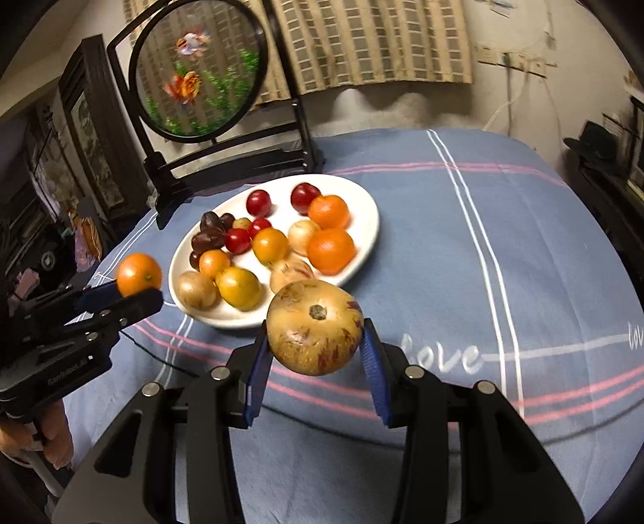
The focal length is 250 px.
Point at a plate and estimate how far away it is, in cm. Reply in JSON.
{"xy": [365, 219], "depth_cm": 25.7}
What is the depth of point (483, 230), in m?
0.22
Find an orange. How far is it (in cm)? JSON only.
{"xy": [332, 248], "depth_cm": 21.5}
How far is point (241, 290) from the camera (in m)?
0.21
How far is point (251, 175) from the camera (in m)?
0.43
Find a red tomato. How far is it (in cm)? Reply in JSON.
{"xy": [302, 195], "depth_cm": 30.0}
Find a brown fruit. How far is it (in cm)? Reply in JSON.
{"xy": [314, 321], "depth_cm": 10.1}
